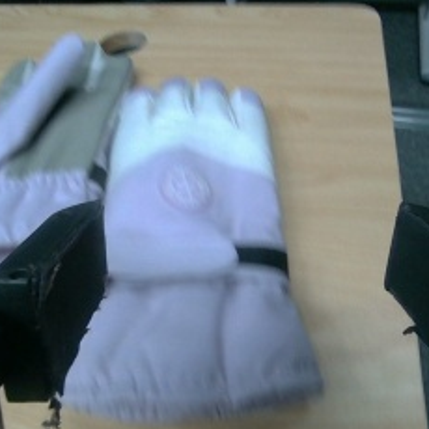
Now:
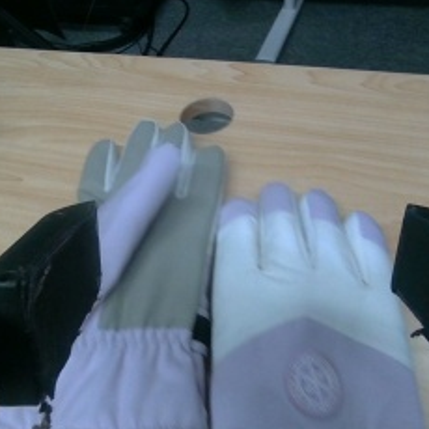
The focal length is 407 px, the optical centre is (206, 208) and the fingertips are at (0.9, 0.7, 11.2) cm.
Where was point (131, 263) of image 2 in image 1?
[39, 132]
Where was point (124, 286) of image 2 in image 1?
[30, 149]
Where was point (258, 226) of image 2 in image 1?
[154, 101]
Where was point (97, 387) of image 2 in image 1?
out of view
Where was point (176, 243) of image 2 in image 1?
[80, 119]
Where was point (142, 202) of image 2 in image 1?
[48, 80]
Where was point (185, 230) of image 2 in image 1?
[89, 110]
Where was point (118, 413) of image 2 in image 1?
[14, 224]
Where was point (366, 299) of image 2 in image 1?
[239, 136]
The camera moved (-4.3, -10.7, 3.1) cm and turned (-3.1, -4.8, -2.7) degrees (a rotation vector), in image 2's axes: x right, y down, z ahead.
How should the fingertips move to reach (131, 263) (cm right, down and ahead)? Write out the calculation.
Same point in image 1: (39, 132)
Lens distortion: small
With the camera's turn undone = (39, 132) rotated by (3.1, 4.8, 2.7) degrees = (80, 105)
Shift in y = 105 − 263 = -158 px
Pixels from centre = 105 − 208 = -103 px
Depth = (focal length × move down − pixels from centre × move ahead) / shift = (407 × (-10.7) − (-103) × 3.1) / (-158) = (-4354.9 − (-319.3)) / (-158) = -4035.6 / (-158) = 25.5 cm
Right of the camera = (x − centre x) × depth / focal length = (131 − 206) × 25.5 / 407 = -4.7 cm
Down from the camera = (y − centre y) × depth / focal length = (263 − 208) × 25.5 / 407 = 3.4 cm
Offset = (right, down, depth) − fingertips = (-4.7, 3.4, 25.5) − (0.9, 0.7, 11.2) = (-5.6, 2.7, 14.3) cm
If I closed now, would that point be between the fingertips? no
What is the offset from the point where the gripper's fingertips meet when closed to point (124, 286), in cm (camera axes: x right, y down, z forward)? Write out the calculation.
Same point in image 1: (30, 149)
Lens distortion: small
With the camera's turn undone = (30, 149) rotated by (3.1, 4.8, 2.7) degrees = (71, 121)
Shift in y = 121 − 286 = -165 px
Pixels from centre = 121 − 208 = -87 px
Depth = (focal length × move down − pixels from centre × move ahead) / shift = (407 × (-10.7) − (-87) × 3.1) / (-165) = (-4354.9 − (-269.7)) / (-165) = -4085.2 / (-165) = 24.8 cm
Right of the camera = (x − centre x) × depth / focal length = (124 − 206) × 24.8 / 407 = -5.0 cm
Down from the camera = (y − centre y) × depth / focal length = (286 − 208) × 24.8 / 407 = 4.8 cm
Offset = (right, down, depth) − fingertips = (-5.0, 4.8, 24.8) − (0.9, 0.7, 11.2) = (-5.9, 4.1, 13.6) cm
If I closed now, would that point be between the fingertips? no
